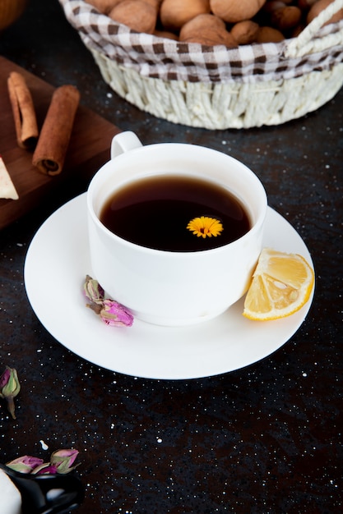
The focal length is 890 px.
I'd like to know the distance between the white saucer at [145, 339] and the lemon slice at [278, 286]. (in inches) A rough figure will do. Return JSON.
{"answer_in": 3}

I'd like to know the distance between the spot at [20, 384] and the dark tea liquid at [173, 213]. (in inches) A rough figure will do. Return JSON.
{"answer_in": 5}

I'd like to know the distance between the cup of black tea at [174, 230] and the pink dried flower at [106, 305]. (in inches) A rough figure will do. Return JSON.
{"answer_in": 2}

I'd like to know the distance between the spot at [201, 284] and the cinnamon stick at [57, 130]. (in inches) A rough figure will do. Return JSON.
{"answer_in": 7}

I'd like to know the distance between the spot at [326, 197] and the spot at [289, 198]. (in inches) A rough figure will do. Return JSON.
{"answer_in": 1}

